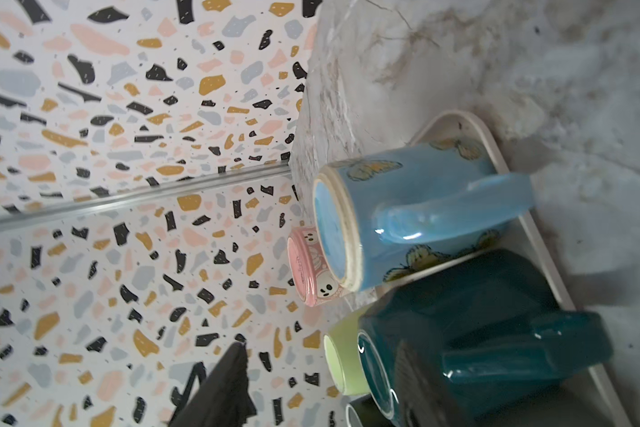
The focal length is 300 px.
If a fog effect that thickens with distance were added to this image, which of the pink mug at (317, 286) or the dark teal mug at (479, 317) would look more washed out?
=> The pink mug.
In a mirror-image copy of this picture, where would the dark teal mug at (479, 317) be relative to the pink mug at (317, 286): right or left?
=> Left.
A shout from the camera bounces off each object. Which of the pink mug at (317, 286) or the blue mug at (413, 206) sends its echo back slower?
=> The pink mug.
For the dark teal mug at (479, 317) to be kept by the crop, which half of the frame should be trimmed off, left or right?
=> Left.
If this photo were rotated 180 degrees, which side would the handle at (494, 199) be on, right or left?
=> Left.
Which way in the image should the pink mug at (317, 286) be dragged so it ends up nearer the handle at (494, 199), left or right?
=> Right.
